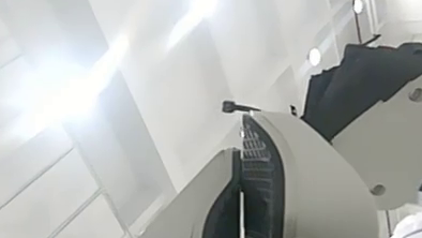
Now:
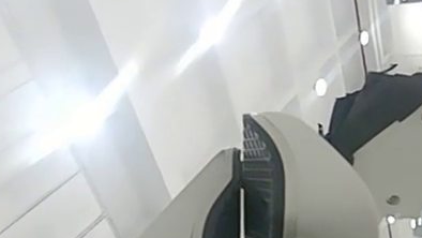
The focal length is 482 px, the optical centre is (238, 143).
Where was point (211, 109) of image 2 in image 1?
[205, 83]
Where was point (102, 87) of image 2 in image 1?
[93, 62]
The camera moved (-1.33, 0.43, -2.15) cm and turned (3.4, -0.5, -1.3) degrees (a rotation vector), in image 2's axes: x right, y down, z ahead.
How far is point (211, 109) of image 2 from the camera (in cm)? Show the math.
Match in image 1: (205, 83)
Lens distortion: small
Corrected for the turn = (205, 83) rotated by (-3.4, 0.5, 1.3) degrees = (210, 111)
Disparity in y = 111 − 109 = 2 px, too small to triangulate
Estimated depth ≈ 589.7 cm
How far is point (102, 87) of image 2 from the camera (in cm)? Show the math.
Match in image 1: (93, 62)
Lens distortion: small
Corrected for the turn = (93, 62) rotated by (-3.4, 0.5, 1.3) degrees = (100, 88)
Disparity in x = 100 − 102 = -2 px, too small to triangulate
Estimated depth ≈ 494.2 cm
